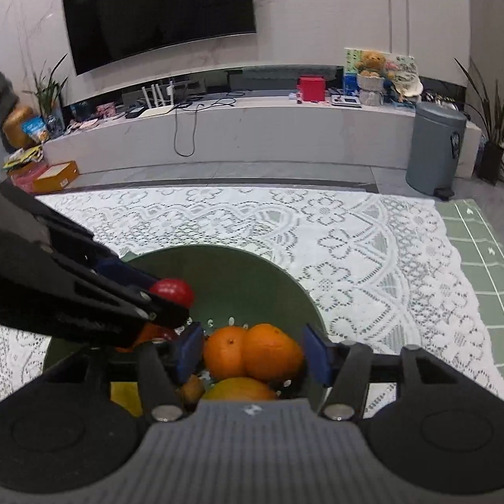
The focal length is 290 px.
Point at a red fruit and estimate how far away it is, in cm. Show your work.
Location: (174, 289)
Opposite edges: (156, 282), (194, 298)
Span in the image = sqrt((194 - 156)^2 + (298 - 282)^2) = 41 px
Real span ≈ 3.0 cm
Distance = focal length * real span / span in the image = 290 * 3.0 / 41 = 21.2 cm
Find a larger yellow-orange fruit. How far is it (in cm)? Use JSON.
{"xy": [272, 356], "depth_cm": 17.9}
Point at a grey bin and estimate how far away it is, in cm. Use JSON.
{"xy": [439, 127], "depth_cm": 95.2}
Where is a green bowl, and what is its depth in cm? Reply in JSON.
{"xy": [237, 288], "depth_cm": 24.5}
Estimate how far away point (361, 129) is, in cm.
127.3
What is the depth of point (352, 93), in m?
1.344
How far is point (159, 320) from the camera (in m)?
0.169
